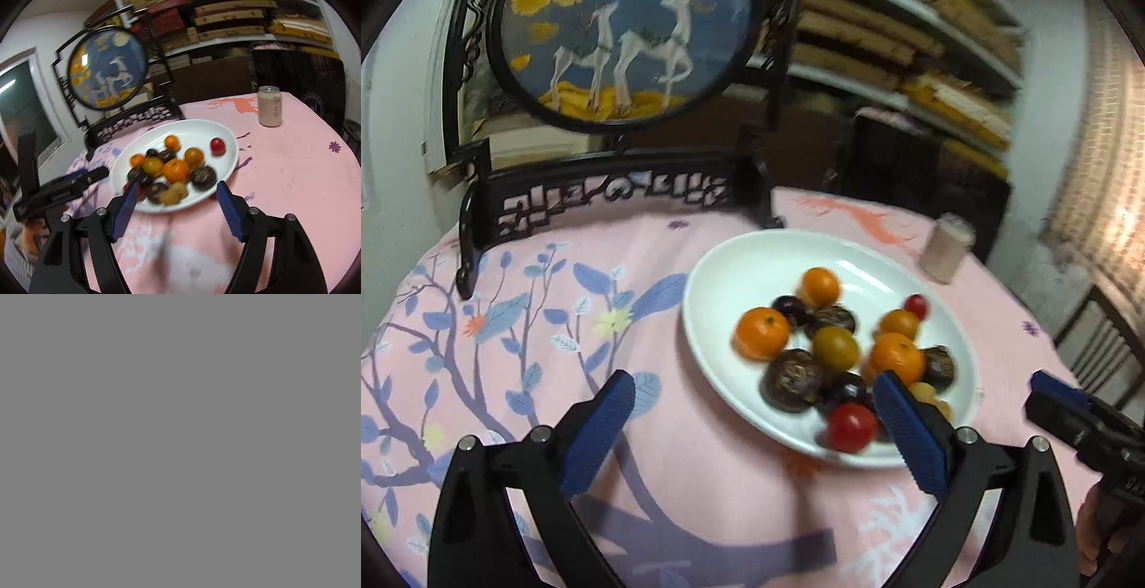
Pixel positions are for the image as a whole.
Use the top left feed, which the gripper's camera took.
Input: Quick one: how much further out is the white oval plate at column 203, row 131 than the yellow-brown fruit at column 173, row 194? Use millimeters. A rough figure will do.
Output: 140 millimeters
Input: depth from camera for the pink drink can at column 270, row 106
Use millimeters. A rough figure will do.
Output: 253 millimeters
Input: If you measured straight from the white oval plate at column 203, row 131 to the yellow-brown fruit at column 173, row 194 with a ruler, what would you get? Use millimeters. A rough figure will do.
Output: 186 millimeters
